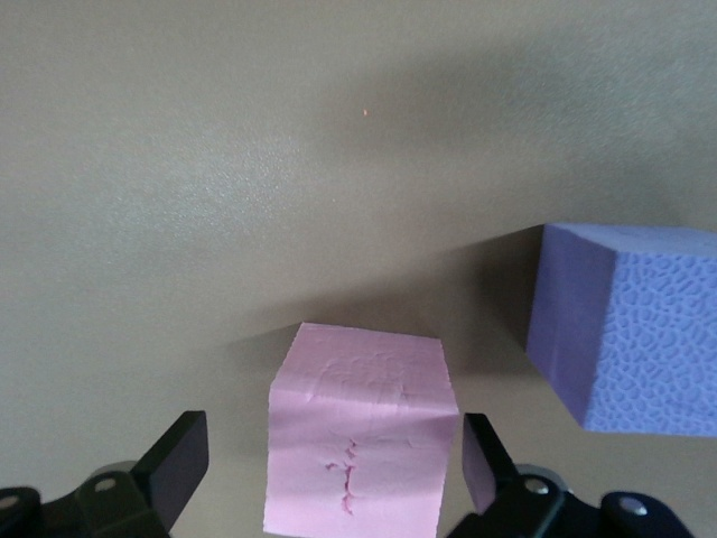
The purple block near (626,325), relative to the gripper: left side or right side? The purple block near (626,325)? right.
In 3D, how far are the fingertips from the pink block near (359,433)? Looks like 24 millimetres.
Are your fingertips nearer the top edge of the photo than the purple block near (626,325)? No.
